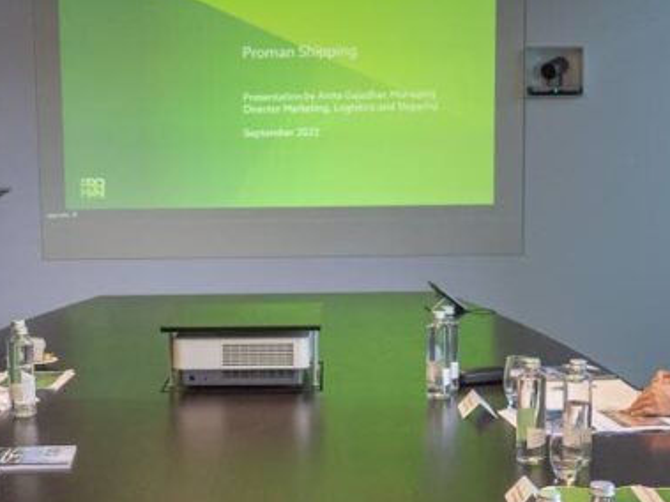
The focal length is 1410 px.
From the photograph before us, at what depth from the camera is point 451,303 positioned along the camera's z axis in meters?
4.60

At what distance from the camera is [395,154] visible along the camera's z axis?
301 inches

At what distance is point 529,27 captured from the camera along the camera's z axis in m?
7.54

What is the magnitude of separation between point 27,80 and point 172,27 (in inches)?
32.8

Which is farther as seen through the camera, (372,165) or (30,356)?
(372,165)

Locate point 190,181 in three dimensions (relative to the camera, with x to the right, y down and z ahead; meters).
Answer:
(-0.79, -0.38, 7.64)

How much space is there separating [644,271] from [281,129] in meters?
2.06

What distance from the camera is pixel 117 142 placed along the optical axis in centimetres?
757

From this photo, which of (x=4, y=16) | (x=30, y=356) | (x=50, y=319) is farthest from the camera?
(x=4, y=16)

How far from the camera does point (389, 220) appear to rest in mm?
7688

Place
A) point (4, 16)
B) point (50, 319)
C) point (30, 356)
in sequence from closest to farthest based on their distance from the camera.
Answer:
1. point (30, 356)
2. point (50, 319)
3. point (4, 16)

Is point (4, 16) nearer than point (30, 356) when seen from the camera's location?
No

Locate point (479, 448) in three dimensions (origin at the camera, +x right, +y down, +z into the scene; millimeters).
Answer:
(326, 448, 3294)

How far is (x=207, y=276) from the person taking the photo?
25.2 ft

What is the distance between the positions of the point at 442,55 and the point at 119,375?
12.8 feet

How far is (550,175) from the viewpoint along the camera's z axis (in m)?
7.63

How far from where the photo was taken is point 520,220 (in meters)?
7.66

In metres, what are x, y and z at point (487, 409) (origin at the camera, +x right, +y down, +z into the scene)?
(0.38, 0.40, 3.67)

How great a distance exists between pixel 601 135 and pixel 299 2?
5.71 ft

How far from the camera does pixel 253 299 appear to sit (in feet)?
17.5

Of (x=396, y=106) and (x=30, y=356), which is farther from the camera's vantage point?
(x=396, y=106)

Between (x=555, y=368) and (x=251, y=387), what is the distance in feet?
2.81

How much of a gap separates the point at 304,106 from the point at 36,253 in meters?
1.66
